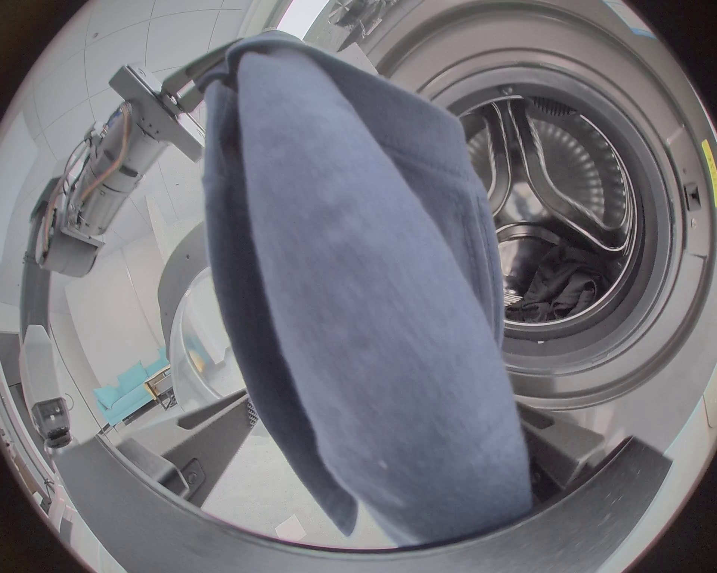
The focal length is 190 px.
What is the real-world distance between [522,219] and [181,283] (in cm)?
67.4

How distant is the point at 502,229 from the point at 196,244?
603 mm

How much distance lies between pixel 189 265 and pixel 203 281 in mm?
39

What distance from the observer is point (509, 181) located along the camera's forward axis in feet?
0.983

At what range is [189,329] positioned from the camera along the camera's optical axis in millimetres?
283

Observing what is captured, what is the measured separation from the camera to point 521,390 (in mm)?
198

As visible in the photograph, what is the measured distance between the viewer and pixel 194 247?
0.264 metres

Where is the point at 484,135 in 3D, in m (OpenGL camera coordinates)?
(0.270, 0.324, -0.306)

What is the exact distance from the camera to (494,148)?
29.9 centimetres

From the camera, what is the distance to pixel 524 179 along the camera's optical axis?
0.279 meters

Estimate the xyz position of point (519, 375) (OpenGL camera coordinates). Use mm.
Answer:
(212, -120, -196)

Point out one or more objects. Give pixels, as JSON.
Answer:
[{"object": "blue garment", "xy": [366, 299]}]

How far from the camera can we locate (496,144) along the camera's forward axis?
0.961 feet

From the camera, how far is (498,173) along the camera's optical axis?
31.2 cm

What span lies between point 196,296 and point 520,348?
0.508 m
